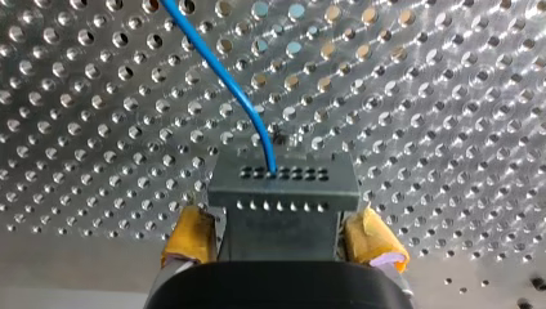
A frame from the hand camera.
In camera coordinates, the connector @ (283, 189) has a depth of 4.5 inches.
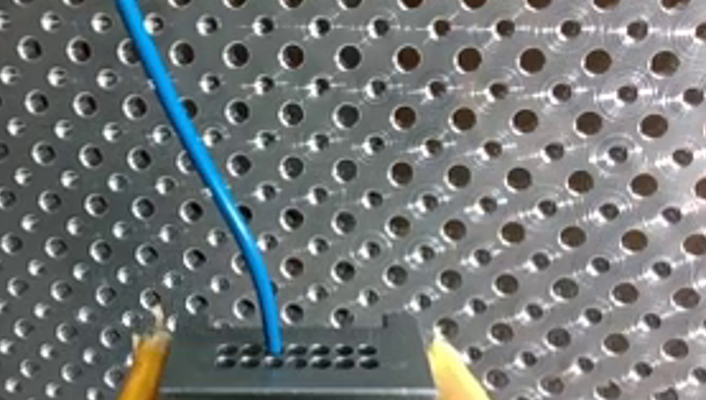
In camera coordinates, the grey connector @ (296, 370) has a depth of 4.5 inches.
